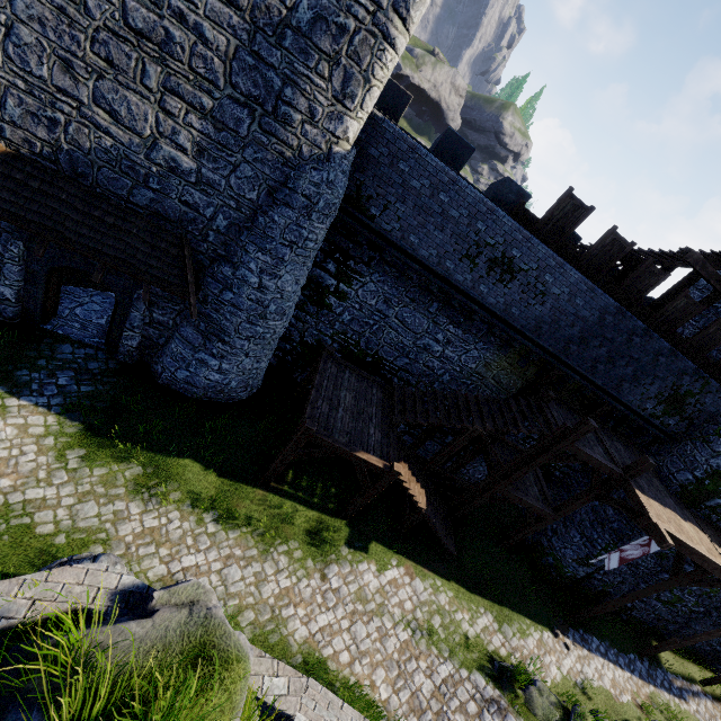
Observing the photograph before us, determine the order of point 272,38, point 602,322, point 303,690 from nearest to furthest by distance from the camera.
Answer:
point 303,690 → point 272,38 → point 602,322

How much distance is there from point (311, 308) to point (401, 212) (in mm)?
4895

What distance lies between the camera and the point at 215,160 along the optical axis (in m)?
8.98

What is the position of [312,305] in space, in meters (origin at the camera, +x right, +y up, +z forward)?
(-1.84, 2.10, 13.86)

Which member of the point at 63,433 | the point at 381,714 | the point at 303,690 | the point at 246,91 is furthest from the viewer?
the point at 63,433

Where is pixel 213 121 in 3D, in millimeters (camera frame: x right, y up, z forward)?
(-3447, 5613, 8453)

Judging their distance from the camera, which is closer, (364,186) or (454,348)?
(364,186)

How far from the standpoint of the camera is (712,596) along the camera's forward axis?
16516 mm

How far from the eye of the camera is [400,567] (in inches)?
480

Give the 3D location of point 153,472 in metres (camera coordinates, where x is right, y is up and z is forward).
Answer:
(-5.84, -3.17, 10.19)

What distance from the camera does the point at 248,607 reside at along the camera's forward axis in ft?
29.8

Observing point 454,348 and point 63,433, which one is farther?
point 454,348

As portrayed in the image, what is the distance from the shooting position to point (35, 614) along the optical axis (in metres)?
3.96

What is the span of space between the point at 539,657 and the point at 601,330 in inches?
436

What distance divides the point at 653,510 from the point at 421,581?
809 centimetres

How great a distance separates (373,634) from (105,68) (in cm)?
1543

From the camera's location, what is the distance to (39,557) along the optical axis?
25.0 feet

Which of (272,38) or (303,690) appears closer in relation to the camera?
(303,690)

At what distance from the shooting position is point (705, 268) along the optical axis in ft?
41.3

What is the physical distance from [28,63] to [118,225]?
3.35m

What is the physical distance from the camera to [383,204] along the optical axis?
11.2 meters

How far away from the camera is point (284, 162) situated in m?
9.12

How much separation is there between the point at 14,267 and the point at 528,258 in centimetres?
1531
